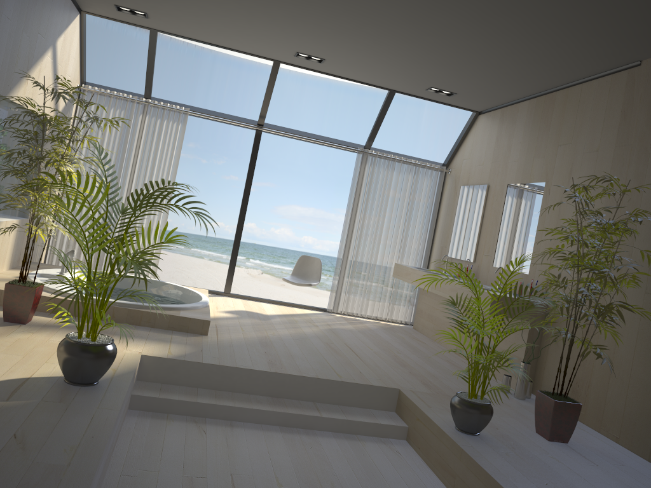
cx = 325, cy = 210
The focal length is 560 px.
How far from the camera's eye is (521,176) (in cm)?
559

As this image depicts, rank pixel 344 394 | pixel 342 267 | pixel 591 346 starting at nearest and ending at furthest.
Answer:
pixel 591 346, pixel 344 394, pixel 342 267

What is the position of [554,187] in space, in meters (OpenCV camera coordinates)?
(2.05, -0.21, 5.04)

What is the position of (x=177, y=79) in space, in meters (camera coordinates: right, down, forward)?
(-4.29, -3.79, 16.32)

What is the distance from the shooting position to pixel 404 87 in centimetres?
630

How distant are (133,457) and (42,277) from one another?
276 centimetres

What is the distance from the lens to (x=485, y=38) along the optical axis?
443 centimetres

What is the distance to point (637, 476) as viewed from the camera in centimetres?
322

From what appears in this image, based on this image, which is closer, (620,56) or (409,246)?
(620,56)

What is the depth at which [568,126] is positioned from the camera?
5.01 metres

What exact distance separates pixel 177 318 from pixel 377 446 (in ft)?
6.23

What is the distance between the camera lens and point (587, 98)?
4.83 m

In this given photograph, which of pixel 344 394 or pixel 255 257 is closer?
pixel 344 394

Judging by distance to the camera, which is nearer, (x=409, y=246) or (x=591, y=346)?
(x=591, y=346)

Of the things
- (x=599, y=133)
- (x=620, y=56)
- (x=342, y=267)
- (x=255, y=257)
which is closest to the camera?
(x=620, y=56)

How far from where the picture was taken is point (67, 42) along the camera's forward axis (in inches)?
218

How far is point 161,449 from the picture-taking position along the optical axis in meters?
2.99

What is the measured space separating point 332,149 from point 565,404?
46.5 feet

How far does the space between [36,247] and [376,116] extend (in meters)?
12.8

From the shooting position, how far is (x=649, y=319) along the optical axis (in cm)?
374

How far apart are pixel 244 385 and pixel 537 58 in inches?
136

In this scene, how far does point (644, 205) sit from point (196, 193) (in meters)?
14.1

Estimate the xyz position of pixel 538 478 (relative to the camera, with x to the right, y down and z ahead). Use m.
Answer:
(1.09, 1.38, 2.89)
